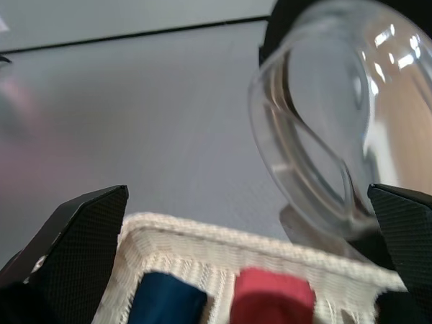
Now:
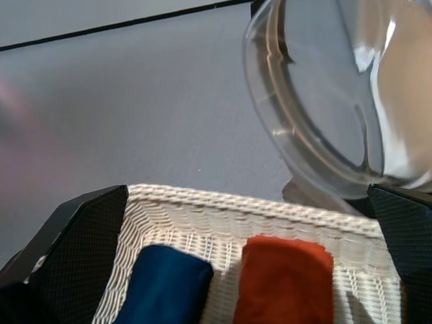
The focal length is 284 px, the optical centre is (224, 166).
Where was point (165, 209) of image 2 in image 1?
[168, 238]
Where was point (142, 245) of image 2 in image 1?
[144, 268]
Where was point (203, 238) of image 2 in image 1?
[200, 265]
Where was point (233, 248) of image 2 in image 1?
[227, 277]
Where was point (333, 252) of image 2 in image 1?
[318, 289]
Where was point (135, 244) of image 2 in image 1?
[137, 266]
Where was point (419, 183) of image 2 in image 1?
hidden
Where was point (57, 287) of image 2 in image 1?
on the gripper
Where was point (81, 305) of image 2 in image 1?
on the gripper
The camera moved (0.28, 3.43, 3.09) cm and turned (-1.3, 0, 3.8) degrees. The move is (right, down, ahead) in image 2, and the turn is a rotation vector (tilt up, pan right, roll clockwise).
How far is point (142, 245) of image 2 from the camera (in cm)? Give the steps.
Same point in image 1: (144, 268)
Lens distortion: small
Without the rotation = (144, 268) rotated by (1.3, 0, -3.8) degrees = (151, 266)
Parallax in y = 266 − 245 = 21 px
Pixels from centre = 266 − 166 = 100 px
Depth = (focal length × move down − pixels from centre × move ahead) / parallax = (284 × 3.43 − 100 × 3.09) / 21 = (974.12 − 309) / 21 = 665.12 / 21 = 31.7 cm
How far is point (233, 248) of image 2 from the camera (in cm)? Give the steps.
Same point in image 1: (227, 277)
Lens distortion: small
Without the rotation = (227, 277) rotated by (1.3, 0, -3.8) degrees = (234, 269)
Parallax in y = 269 − 248 = 21 px
Pixels from centre = 269 − 166 = 103 px
Depth = (focal length × move down − pixels from centre × move ahead) / parallax = (284 × 3.43 − 103 × 3.09) / 21 = (974.12 − 318.27) / 21 = 655.85 / 21 = 31.2 cm
